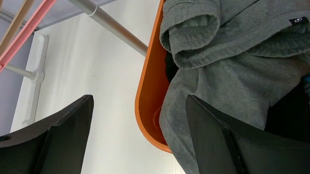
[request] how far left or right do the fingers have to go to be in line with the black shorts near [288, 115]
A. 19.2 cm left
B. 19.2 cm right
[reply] B.
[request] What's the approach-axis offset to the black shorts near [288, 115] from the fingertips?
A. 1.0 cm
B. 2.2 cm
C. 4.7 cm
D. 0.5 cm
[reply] C.
